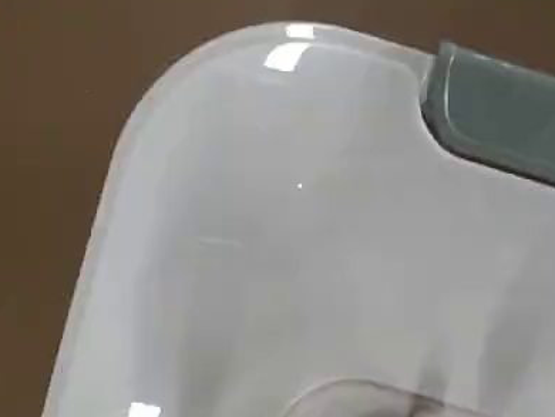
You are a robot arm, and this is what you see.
Operator: Less than 30 centimetres between the lens and the lid located at <336, 244>? Answer yes or no.
Robot: Yes.
Operator: Estimate depth: point <229, 64>. Answer in cm. Reply in plain English.
Robot: The depth is 17 centimetres.
Operator: Would you say point <61, 268> lies more than 20 centimetres from where the camera is? Answer yes or no.
Robot: Yes.
Operator: In three-dimensional space, how far apart are the lid located at <336, 244> and point <383, 130>, in cm? Reply in plain English.
Robot: About 4 centimetres apart.
Operator: Is point <535, 211> out past 8 centimetres from the camera? Answer yes or no.
Robot: Yes.
